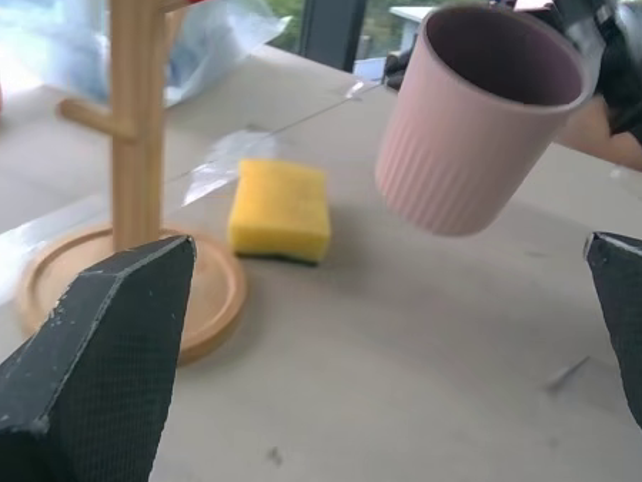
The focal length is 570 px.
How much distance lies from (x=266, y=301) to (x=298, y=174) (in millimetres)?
117

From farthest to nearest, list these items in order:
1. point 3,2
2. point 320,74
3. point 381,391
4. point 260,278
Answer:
1. point 320,74
2. point 3,2
3. point 260,278
4. point 381,391

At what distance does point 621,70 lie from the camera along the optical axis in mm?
307

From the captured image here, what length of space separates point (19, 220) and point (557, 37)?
1.116ft

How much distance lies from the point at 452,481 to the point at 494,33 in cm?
22.3

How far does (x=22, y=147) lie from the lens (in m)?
0.457

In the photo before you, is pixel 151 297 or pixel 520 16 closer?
pixel 151 297

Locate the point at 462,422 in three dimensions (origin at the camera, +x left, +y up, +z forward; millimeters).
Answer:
(-72, -93, 287)

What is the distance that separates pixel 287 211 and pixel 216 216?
0.064 m

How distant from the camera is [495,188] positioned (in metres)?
0.286

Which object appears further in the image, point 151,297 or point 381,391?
point 381,391

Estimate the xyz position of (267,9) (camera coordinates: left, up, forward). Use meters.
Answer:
(0.067, 0.291, 0.695)

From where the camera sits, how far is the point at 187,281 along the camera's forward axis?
100mm

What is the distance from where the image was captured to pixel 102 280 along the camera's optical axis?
7.4cm

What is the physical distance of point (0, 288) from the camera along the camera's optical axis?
0.314m

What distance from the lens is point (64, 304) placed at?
72 millimetres

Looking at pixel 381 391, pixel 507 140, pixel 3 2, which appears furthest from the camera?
pixel 3 2

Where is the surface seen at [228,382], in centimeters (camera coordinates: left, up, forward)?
(4.6, -7.1, 28.5)

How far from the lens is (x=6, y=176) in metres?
0.415

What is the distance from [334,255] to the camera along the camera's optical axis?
0.395 m

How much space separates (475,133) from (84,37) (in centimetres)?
40.4

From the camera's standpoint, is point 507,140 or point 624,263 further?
point 507,140

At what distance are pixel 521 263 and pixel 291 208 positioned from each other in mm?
178
